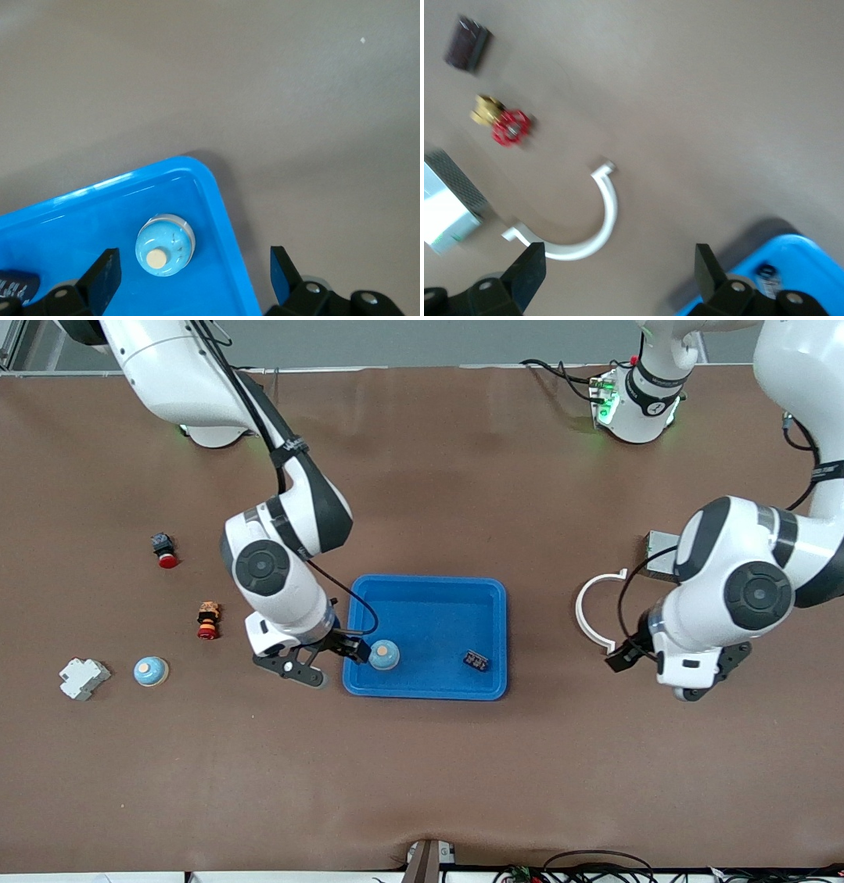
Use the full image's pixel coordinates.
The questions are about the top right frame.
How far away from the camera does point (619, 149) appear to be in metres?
0.35

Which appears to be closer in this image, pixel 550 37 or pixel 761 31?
pixel 761 31

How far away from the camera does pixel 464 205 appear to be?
0.35 m

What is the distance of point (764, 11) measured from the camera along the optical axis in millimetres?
292

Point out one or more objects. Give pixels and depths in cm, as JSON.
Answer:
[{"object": "red valve", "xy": [510, 124], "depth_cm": 31.6}, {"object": "dark block", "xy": [466, 42], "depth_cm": 31.4}]

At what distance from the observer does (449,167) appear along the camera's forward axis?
371 mm

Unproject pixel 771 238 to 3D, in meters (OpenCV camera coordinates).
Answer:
(0.191, 0.110, 0.357)

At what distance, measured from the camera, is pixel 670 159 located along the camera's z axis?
0.34m

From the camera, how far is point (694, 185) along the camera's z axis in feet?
1.15

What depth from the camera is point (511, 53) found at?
334 millimetres

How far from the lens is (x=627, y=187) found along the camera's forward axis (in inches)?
14.20

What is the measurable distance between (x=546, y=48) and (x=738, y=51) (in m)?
0.24

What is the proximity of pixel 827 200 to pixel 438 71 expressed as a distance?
559 mm

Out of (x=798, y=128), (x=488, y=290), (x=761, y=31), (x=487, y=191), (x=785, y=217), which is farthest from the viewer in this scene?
(x=487, y=191)

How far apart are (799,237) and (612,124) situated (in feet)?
0.92

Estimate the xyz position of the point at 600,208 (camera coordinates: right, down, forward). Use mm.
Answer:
(-52, 69, 373)

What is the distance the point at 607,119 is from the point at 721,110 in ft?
0.48

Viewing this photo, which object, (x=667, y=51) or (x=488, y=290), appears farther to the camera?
(x=667, y=51)
